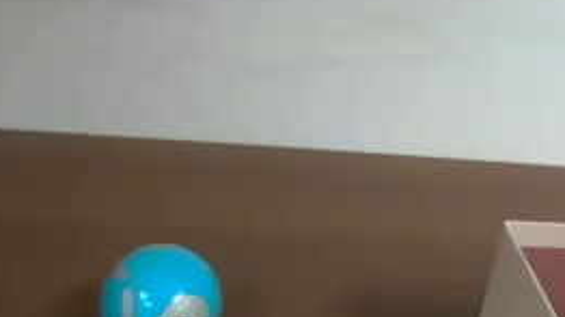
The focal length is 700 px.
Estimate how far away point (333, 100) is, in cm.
60.5
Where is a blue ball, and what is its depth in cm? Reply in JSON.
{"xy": [160, 292], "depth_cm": 33.2}
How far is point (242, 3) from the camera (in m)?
0.555
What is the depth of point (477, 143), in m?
0.642
